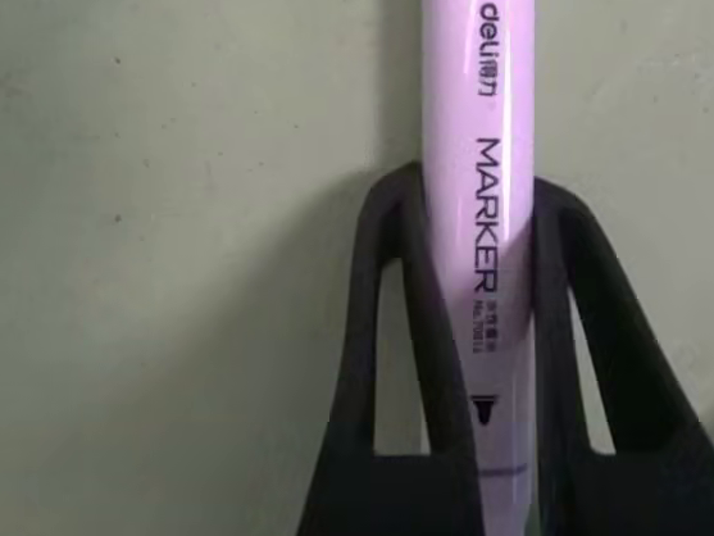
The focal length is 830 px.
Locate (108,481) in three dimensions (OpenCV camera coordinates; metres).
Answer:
(-0.038, 0.033, 0.133)

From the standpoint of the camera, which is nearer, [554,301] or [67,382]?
[554,301]

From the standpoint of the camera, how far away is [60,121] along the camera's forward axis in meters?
0.124

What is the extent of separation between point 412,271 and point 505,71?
0.029 m

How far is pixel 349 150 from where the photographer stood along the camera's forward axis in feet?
0.408

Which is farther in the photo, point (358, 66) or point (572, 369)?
point (358, 66)

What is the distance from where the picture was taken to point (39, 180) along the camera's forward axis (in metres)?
0.125

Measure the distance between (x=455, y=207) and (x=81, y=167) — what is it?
57 mm

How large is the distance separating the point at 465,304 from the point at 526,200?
16mm

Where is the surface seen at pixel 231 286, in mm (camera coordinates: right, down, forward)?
(-19, 3, 128)

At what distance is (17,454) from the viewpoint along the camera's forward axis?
5.21 inches

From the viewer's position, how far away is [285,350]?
0.129m

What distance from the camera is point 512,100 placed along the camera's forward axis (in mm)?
107

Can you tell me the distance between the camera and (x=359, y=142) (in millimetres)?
124

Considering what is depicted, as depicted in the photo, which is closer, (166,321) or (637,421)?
(637,421)

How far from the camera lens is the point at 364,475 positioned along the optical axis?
0.265 feet

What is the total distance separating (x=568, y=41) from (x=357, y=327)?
0.188 ft

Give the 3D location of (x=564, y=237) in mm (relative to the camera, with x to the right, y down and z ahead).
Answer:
(28, -4, 111)

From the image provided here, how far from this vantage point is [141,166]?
0.410 feet

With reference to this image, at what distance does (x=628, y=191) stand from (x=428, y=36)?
4.1 centimetres

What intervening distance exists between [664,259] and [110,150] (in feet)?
0.283
